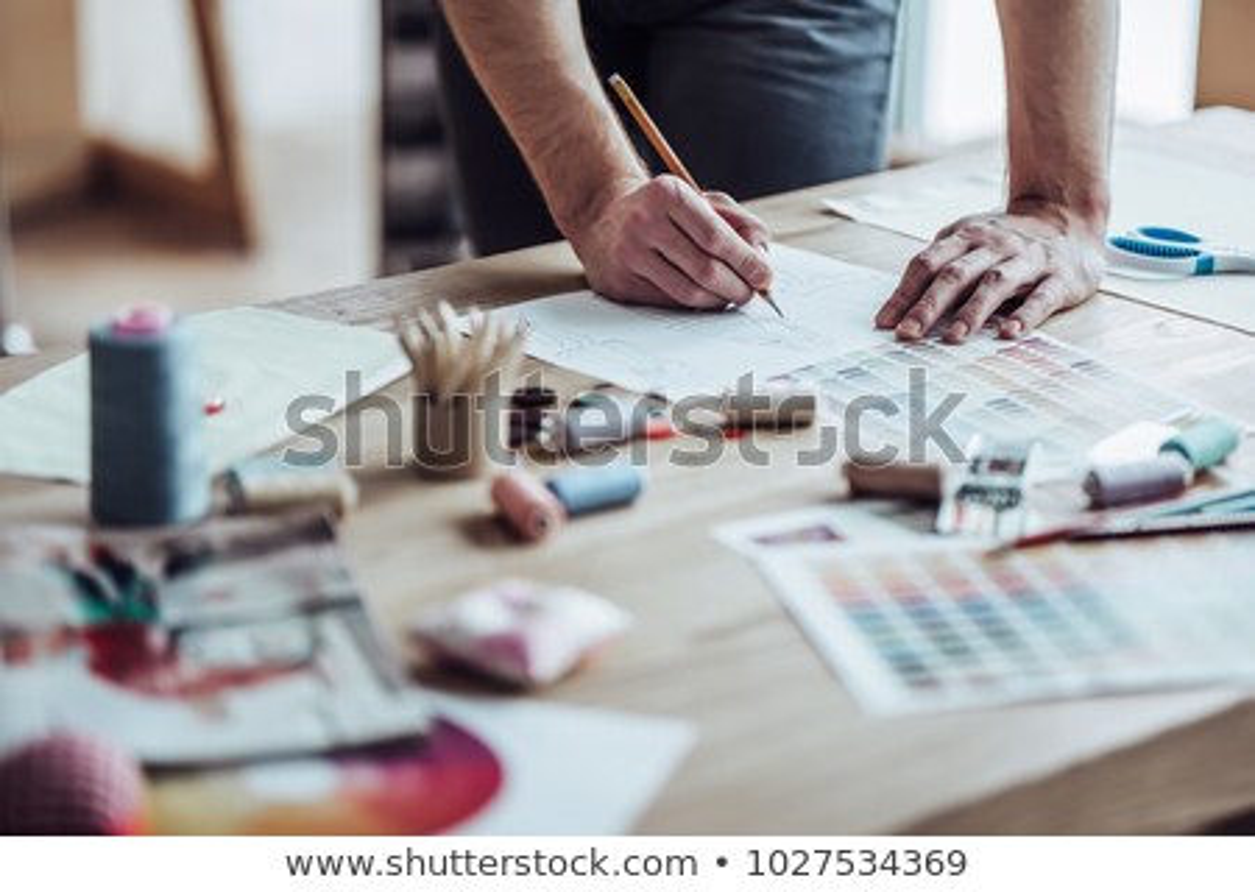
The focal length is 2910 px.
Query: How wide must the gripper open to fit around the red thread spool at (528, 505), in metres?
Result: 0.025
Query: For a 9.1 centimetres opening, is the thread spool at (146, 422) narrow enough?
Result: yes
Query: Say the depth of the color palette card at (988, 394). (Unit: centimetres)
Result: 160.2
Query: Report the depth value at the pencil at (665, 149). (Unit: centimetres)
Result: 174.0
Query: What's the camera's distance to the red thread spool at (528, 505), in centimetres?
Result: 140.1
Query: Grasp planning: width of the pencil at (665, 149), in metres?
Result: 0.008
